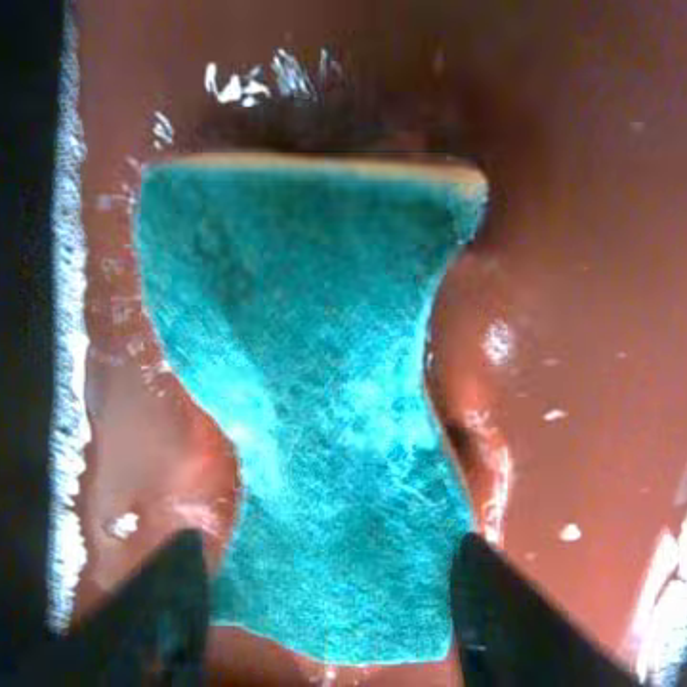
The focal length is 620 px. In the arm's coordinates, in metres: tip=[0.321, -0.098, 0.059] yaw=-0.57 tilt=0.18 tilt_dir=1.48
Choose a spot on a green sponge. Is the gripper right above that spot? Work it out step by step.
Green sponge: pixel (306, 420)
Where the gripper would land: (337, 469)
Offset right in the picture ≈ -0.007 m
Offset up in the picture ≈ 0.011 m
Picture right, in the arm's axes = (cos(yaw), sin(yaw)) = (cos(-0.57), sin(-0.57)) = (0.842, -0.540)
Picture up, in the arm's axes = (-sin(yaw), cos(yaw)) = (0.540, 0.842)
Move = offset right × picture right + offset up × picture up = -0.007 × (0.842, -0.540) + 0.011 × (0.540, 0.842) = (0.000, 0.013) m
New position = tip + move = (0.321, -0.098) + (0.000, 0.013) = (0.321, -0.085) m
Length of the move = √(0.000² + 0.013²) = 0.013 m
Lined up (within 0.02 m)? 0.013 < 0.02, so yes
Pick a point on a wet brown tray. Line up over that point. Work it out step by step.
Wet brown tray: pixel (630, 287)
Where the gripper would land: (337, 469)
Offset right in the picture ≈ 0.062 m
Offset up in the picture ≈ 0.033 m
Picture right, in the arm's axes = (cos(yaw), sin(yaw)) = (cos(-0.57), sin(-0.57)) = (0.842, -0.540)
Picture up, in the arm's axes = (-sin(yaw), cos(yaw)) = (0.540, 0.842)
Move = offset right × picture right + offset up × picture up = 0.062 × (0.842, -0.540) + 0.033 × (0.540, 0.842) = (0.070, -0.006) m
New position = tip + move = (0.321, -0.098) + (0.070, -0.006) = (0.391, -0.104) m
Length of the move = √(0.070² + (-0.006)²) = 0.070 m
Lined up before moving (within 0.02 m)? 0.070 ≥ 0.02, so no
